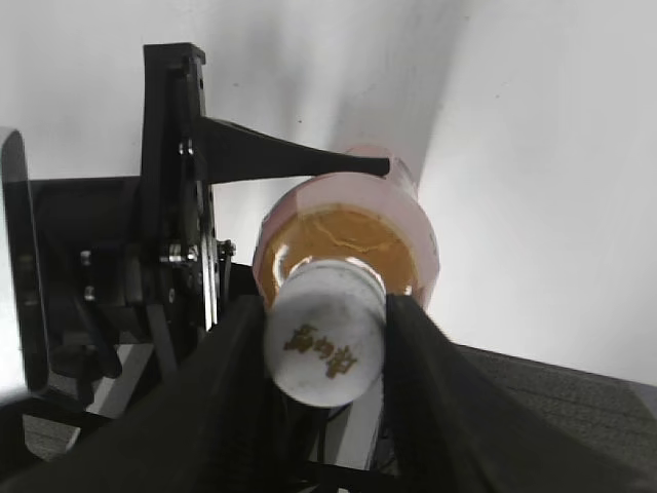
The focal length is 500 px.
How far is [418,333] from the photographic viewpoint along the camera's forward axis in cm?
9.7

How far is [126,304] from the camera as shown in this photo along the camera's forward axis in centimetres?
16.9

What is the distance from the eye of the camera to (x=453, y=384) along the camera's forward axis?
0.08 meters

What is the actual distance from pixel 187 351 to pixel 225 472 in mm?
132

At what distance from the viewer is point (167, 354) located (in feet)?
0.63

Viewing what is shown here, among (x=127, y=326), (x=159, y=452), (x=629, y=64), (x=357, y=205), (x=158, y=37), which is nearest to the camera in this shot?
(x=159, y=452)

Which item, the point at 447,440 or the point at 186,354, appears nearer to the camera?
the point at 447,440

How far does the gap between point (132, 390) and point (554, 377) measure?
85.5 centimetres

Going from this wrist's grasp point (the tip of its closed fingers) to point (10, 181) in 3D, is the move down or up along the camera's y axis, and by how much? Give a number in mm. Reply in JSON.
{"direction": "up", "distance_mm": 37}

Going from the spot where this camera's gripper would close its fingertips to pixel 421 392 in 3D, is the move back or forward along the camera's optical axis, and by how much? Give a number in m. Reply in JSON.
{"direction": "back", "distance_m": 0.039}

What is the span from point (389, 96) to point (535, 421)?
0.27 metres

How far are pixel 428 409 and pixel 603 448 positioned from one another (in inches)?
50.06

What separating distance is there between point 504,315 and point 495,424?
0.930ft

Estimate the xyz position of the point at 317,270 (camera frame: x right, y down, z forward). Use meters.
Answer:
(-0.003, 0.011, 0.122)

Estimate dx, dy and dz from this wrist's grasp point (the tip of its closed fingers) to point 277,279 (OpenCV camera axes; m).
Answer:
(-0.015, -0.009, 0.034)

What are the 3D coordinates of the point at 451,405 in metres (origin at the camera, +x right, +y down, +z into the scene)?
(0.018, 0.026, 0.075)

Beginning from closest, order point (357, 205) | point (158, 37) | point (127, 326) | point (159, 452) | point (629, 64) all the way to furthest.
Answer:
1. point (159, 452)
2. point (357, 205)
3. point (127, 326)
4. point (629, 64)
5. point (158, 37)

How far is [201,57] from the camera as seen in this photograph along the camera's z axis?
202mm

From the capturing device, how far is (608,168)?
12.01 inches

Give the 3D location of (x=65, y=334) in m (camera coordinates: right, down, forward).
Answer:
(-0.097, 0.039, 0.186)

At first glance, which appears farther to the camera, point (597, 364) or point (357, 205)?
point (597, 364)

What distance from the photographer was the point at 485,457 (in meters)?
0.06

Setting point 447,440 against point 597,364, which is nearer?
point 447,440

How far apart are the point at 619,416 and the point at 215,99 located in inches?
44.96

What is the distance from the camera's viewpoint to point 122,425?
7.1 cm

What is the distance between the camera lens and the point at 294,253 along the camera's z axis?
0.15 metres

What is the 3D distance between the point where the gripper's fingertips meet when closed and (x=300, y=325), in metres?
0.01
